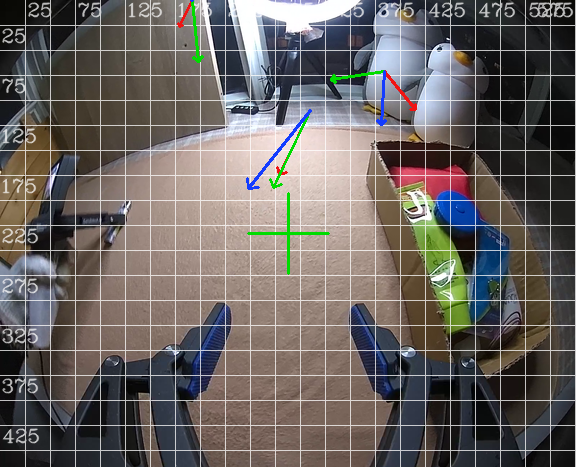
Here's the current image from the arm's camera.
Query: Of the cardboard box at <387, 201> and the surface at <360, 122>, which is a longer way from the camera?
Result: the surface at <360, 122>
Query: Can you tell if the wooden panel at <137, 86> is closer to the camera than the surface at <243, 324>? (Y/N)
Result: N
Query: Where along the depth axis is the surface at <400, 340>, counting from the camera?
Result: 174 mm
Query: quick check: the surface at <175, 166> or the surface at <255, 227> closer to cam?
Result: the surface at <255, 227>
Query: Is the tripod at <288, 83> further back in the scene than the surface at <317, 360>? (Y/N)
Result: Y
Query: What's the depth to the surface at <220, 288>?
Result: 220 mm
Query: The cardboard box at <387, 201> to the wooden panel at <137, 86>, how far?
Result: 530 mm
